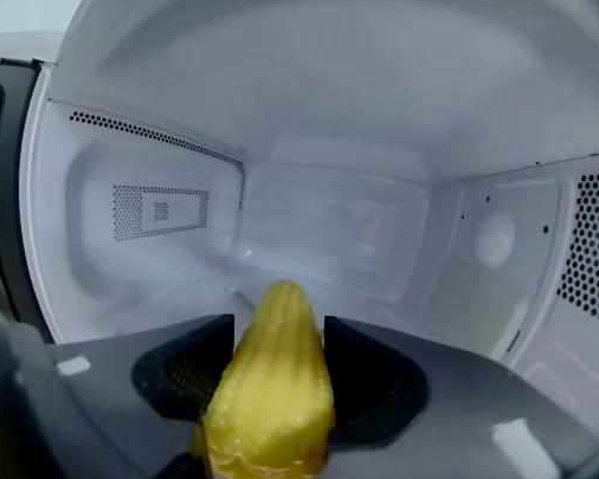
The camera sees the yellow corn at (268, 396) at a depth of 6 cm.
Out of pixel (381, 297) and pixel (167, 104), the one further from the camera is pixel (381, 297).
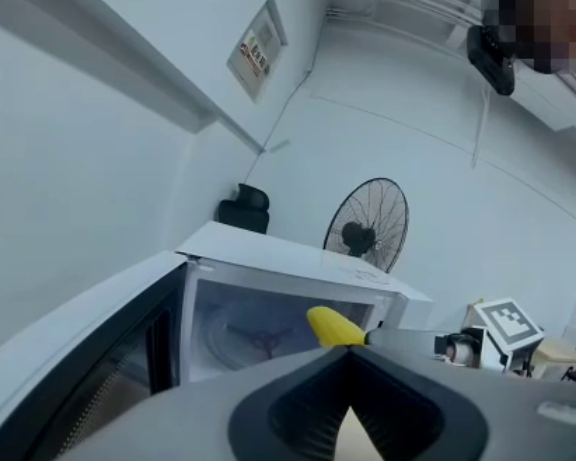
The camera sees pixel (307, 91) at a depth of 177 cm.
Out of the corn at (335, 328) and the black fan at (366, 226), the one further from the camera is the black fan.
